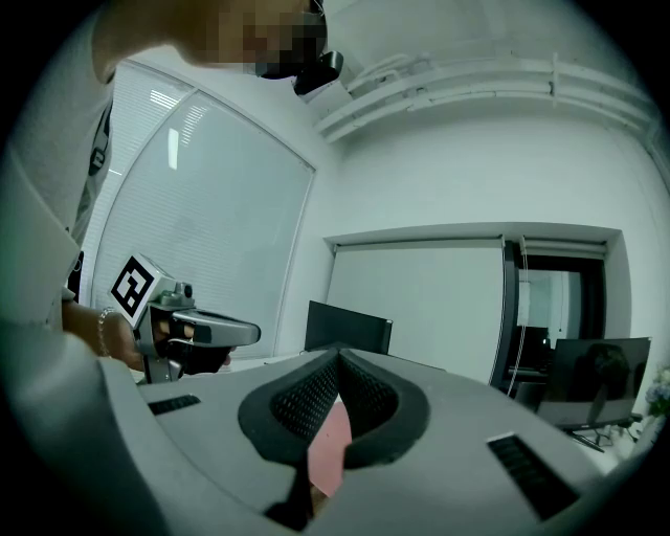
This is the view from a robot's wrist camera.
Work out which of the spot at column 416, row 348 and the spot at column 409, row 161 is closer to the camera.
The spot at column 416, row 348.
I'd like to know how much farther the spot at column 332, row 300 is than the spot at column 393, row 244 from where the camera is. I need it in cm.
24.8 centimetres.
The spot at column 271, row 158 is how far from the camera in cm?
108.1 centimetres.
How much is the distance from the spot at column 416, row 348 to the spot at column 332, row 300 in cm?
80.2 centimetres.
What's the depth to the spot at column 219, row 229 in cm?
86.3 centimetres.
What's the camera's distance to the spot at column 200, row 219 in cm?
77.1 centimetres.
